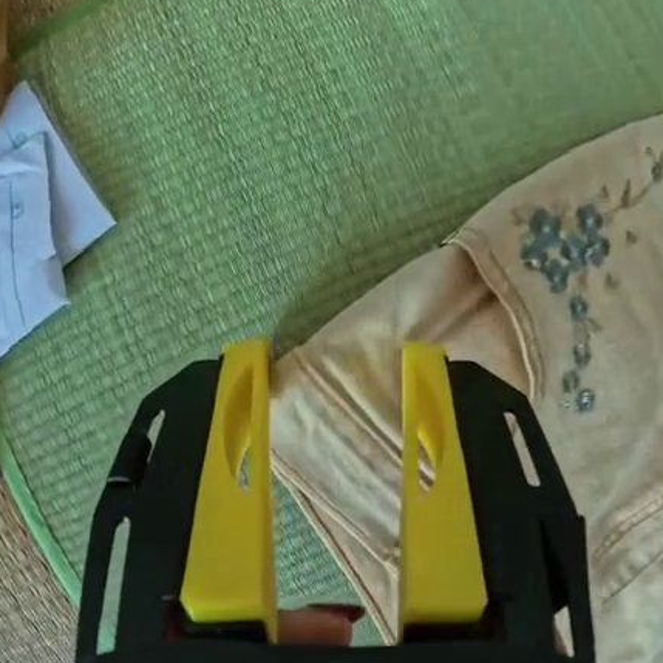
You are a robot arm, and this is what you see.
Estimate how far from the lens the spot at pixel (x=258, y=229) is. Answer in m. Along the camera's viewing axis, the spot at pixel (x=258, y=229) is 0.237 m out.
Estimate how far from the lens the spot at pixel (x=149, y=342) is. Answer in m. Along the camera's viewing axis, the spot at pixel (x=149, y=342) is 0.231 m out.
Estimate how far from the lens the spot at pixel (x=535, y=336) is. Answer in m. Along the camera's viewing axis, the spot at pixel (x=535, y=336) is 0.243 m out.
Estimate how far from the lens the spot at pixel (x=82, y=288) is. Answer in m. Along the camera's viewing axis, the spot at pixel (x=82, y=288) is 0.228 m out.
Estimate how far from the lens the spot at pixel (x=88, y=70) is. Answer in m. Along the camera's viewing axis, the spot at pixel (x=88, y=70) is 0.230 m out.
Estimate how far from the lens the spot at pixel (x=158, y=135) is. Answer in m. Along the camera's viewing axis, the spot at pixel (x=158, y=135) is 0.233 m out.
